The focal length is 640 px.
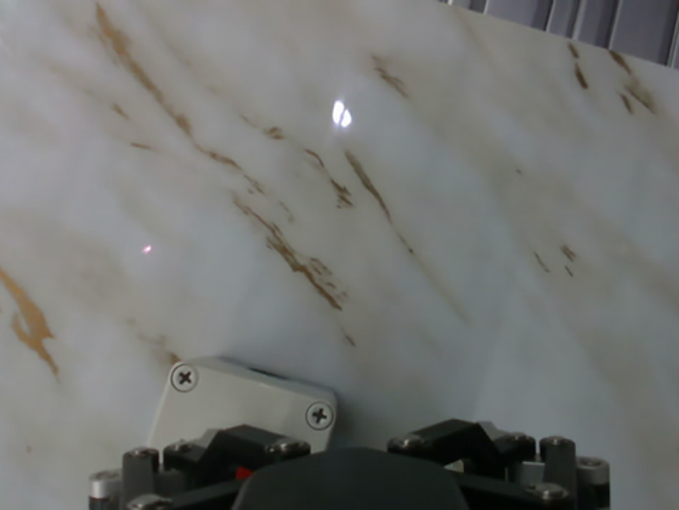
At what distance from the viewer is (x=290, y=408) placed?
0.271 metres

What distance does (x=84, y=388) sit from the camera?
352mm

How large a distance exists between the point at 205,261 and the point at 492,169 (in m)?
0.174

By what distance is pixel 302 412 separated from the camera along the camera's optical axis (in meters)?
0.271

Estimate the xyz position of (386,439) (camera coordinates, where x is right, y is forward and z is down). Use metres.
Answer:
(0.026, 0.351, 0.101)

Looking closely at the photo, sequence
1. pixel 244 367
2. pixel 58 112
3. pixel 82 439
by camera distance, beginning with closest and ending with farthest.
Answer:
pixel 244 367
pixel 82 439
pixel 58 112

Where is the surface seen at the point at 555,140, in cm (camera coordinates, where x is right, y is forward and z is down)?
(12.7, 37.3, -6.7)

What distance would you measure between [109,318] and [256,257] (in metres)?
0.086

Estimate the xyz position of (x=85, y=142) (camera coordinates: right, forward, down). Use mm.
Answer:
(-144, 370, -64)

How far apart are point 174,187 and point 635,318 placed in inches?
10.74

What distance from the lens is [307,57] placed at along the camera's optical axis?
1.240 ft

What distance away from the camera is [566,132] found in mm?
374

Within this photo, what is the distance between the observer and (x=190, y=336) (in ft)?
1.170

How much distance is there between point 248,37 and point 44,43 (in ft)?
0.384

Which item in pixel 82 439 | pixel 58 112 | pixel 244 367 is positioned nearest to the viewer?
pixel 244 367

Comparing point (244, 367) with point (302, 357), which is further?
point (302, 357)

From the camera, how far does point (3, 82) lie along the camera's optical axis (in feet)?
1.224

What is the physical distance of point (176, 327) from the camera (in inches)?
14.06

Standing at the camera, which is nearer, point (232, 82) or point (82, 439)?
point (82, 439)

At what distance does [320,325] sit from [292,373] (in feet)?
0.100

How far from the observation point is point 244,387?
0.273 m

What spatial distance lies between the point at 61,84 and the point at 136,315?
0.140m
